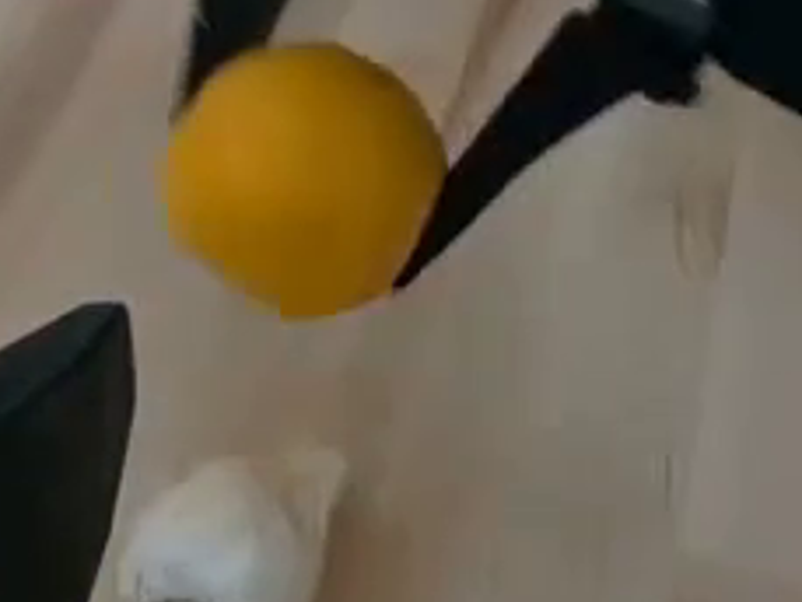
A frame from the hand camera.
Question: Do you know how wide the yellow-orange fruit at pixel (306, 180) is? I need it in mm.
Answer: Maybe 50 mm.

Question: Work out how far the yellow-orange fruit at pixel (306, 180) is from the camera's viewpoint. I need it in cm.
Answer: Around 20.0 cm.

